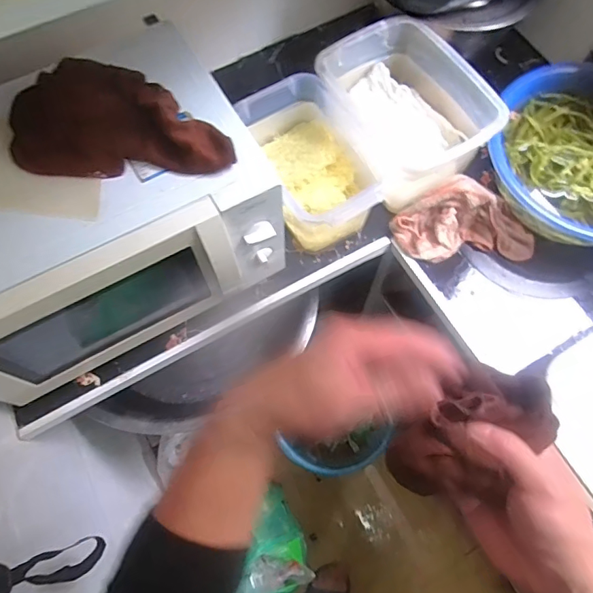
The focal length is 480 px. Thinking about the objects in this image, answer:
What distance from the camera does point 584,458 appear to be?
0.788 meters

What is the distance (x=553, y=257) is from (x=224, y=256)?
1.696ft

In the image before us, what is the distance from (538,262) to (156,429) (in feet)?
2.213

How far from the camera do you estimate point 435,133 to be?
738 mm

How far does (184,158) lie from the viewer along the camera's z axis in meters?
0.501

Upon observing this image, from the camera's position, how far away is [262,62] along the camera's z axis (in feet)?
2.792

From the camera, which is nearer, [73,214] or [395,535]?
[73,214]

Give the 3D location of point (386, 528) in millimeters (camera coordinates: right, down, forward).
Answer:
(229, 589, 1225)

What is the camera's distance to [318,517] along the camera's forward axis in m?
1.251

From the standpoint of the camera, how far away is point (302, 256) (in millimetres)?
744

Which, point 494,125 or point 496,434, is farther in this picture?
point 494,125

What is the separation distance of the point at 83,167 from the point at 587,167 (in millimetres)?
667

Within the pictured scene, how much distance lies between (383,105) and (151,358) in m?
0.524

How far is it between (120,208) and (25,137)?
11.9 cm

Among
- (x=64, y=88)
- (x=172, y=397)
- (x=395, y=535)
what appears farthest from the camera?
(x=395, y=535)

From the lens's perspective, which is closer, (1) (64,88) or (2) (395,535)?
(1) (64,88)

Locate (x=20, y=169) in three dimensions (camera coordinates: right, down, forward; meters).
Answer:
(-0.287, -0.132, 0.500)

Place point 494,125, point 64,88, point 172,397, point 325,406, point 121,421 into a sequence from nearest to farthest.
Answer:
point 325,406 < point 64,88 < point 494,125 < point 121,421 < point 172,397

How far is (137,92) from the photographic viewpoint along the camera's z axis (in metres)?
0.502

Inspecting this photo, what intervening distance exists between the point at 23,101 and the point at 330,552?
3.869 ft

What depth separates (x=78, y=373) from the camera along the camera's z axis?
2.161 ft

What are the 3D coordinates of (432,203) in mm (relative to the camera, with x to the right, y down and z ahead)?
(206, -141, 730)

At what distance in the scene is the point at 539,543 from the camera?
31.1 centimetres
